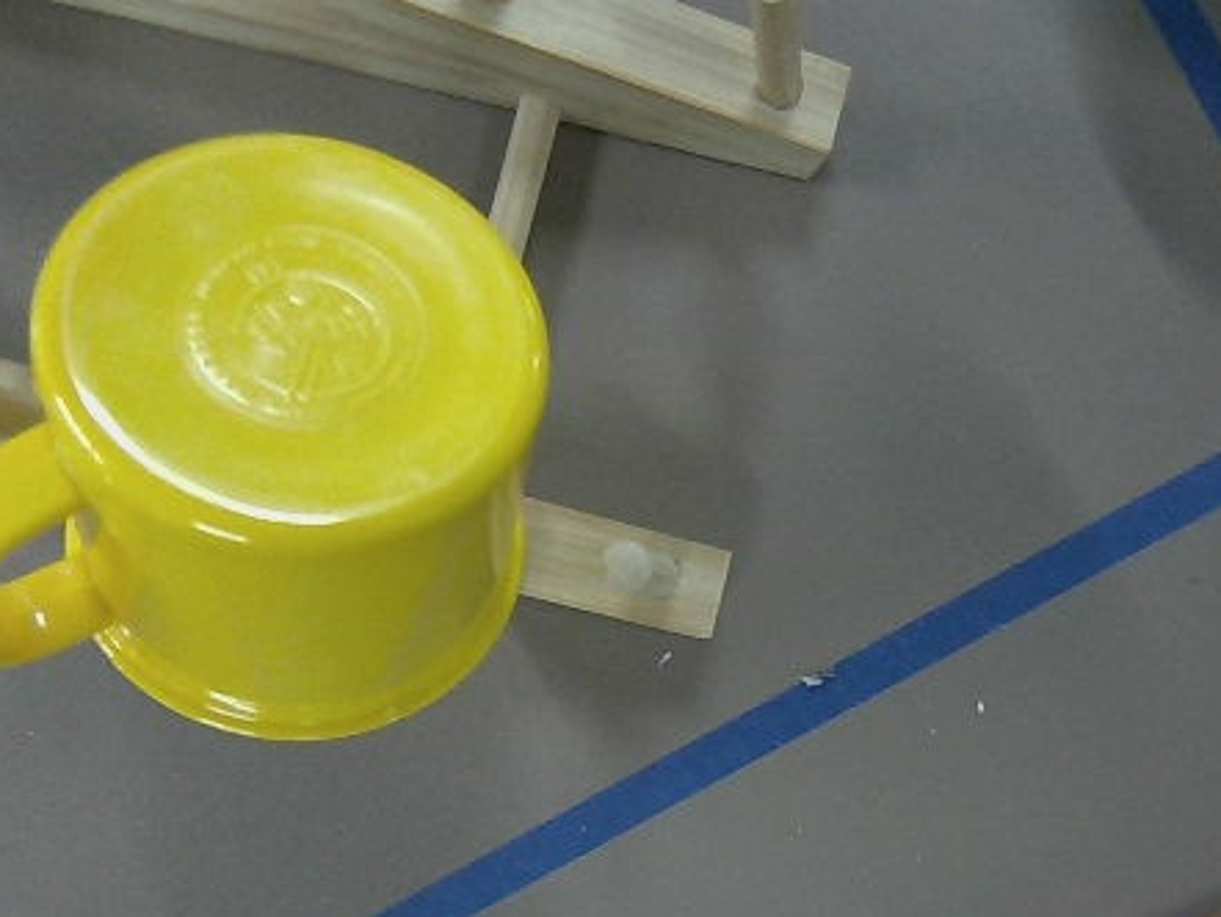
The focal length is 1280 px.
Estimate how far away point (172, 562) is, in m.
0.170
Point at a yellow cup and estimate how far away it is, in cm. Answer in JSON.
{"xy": [294, 432], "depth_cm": 16.5}
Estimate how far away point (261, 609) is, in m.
0.178
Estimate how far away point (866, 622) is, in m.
0.270
